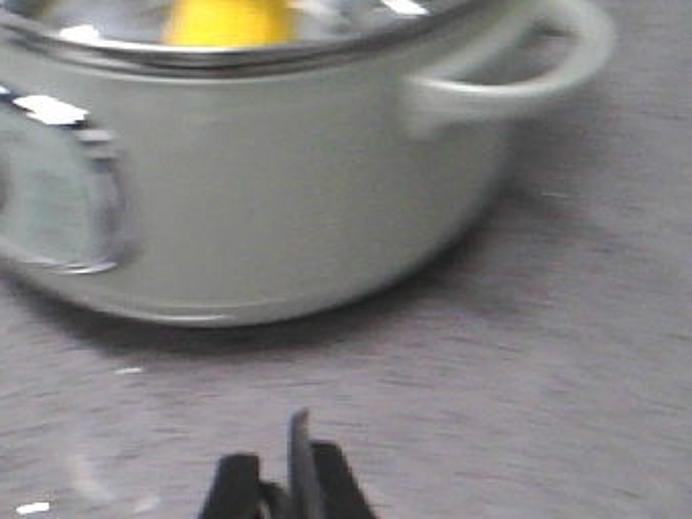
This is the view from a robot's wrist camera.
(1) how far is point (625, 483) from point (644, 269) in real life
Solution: 107 millimeters
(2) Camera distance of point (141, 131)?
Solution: 300 millimeters
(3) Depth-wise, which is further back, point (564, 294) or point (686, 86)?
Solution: point (686, 86)
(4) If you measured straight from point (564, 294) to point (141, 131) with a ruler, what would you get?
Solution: 202 millimeters
